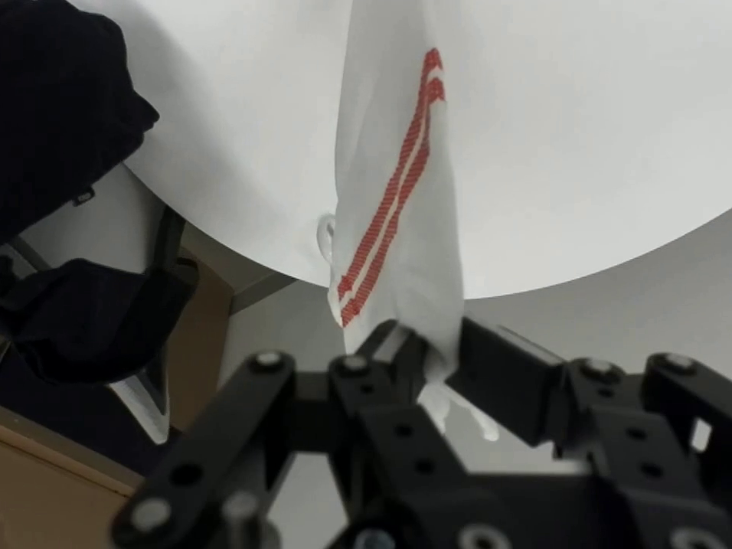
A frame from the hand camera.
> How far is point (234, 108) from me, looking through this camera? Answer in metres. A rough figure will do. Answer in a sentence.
From the viewpoint of this photo, point (234, 108) is 0.63m away.
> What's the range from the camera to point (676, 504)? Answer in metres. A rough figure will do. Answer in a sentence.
From the lens, point (676, 504) is about 0.08m away.
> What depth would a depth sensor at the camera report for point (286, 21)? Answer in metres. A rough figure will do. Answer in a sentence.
Point (286, 21) lies at roughly 0.56m from the camera.
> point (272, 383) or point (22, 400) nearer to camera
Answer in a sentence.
In the depth comparison of point (272, 383) and point (22, 400), the closer one is point (272, 383).
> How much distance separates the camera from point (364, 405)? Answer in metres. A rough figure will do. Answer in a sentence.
By my estimate, point (364, 405) is 0.11m from the camera.
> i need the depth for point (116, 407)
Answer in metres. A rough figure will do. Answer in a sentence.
The range from the camera to point (116, 407) is 1.28m.
